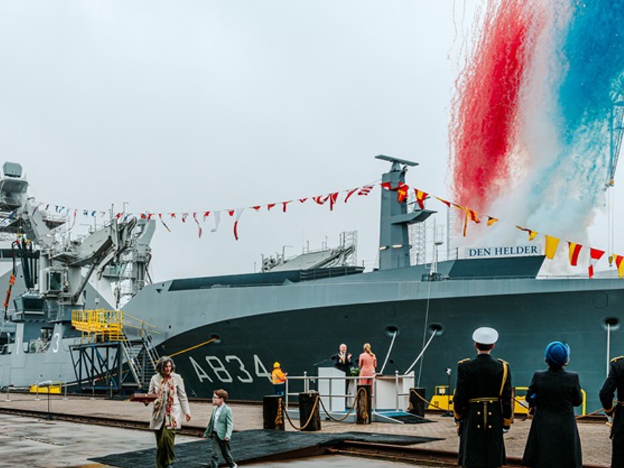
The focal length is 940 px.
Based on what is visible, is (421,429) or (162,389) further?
(421,429)

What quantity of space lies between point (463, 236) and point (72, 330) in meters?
12.9

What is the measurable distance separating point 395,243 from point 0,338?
18.5 metres

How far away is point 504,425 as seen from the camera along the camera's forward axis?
6.66 metres

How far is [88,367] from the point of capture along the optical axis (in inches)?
1021

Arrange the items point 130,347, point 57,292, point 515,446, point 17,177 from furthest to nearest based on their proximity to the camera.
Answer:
point 17,177, point 57,292, point 130,347, point 515,446

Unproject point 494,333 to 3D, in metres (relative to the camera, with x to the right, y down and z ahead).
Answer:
(1.25, 0.69, 6.59)

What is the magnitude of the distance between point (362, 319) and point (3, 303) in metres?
19.5

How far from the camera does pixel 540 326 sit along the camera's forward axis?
17129mm

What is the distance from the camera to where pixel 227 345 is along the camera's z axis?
20.3 m

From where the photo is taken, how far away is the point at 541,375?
642 centimetres

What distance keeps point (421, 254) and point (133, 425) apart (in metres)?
8.63

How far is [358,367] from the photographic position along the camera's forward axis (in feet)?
50.9

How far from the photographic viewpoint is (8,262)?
3384 centimetres

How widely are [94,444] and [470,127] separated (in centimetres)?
1121

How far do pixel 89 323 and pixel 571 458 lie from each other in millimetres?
18078

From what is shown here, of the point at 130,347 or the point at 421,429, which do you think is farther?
the point at 130,347

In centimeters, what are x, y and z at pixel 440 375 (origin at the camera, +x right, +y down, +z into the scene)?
(239, 263, 1783)

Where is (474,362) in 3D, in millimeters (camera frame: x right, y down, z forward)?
(1123, 894, 6661)

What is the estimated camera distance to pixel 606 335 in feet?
54.8

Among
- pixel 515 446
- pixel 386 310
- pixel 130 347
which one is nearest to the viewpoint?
pixel 515 446

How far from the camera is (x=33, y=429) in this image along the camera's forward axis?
1371cm

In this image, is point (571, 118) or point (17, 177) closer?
point (571, 118)
